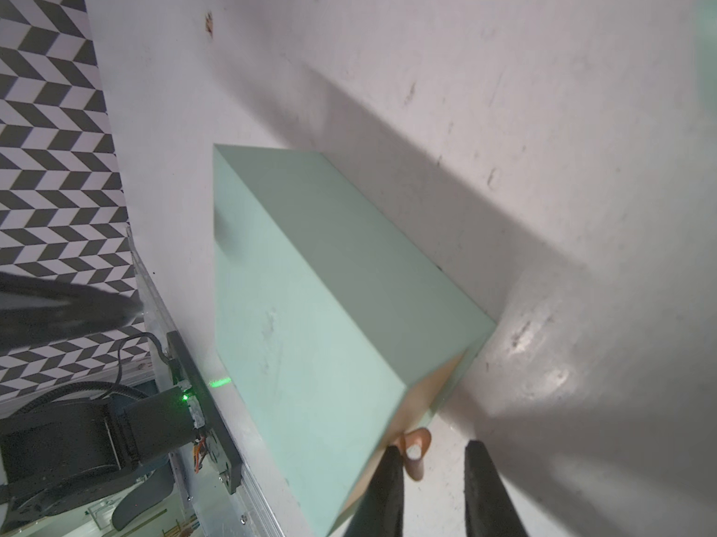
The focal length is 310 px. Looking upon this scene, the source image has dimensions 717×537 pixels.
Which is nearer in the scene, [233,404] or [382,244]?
[382,244]

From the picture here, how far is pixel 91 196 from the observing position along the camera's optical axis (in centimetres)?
51.7

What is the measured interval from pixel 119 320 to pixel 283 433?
0.210ft

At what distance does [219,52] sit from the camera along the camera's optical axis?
15.4 cm

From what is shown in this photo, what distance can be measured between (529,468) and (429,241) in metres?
0.063

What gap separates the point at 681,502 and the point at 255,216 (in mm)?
119

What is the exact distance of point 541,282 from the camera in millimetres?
63

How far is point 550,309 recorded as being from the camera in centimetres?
6.3

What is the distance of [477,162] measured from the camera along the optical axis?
69mm

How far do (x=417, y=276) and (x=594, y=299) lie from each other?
40 millimetres

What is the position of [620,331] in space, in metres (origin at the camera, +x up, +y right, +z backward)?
(-0.011, 0.051, -0.055)

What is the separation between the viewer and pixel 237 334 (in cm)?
13.1

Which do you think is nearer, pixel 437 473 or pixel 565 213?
pixel 565 213

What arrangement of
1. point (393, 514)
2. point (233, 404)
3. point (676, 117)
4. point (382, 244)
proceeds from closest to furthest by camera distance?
point (676, 117) < point (393, 514) < point (382, 244) < point (233, 404)

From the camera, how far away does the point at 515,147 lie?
2.42 inches

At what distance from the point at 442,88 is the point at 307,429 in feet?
0.326

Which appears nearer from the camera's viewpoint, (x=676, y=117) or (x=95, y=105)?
(x=676, y=117)

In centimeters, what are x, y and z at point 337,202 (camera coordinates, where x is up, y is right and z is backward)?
(1.9, -0.6, -10.0)

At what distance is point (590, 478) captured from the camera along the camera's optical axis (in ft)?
0.217

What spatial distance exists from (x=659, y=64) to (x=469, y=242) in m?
0.043

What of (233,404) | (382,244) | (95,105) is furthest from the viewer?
(95,105)

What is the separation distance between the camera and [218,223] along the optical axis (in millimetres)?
124

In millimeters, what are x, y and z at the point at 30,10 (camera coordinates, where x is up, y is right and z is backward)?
(249, -334, -380)
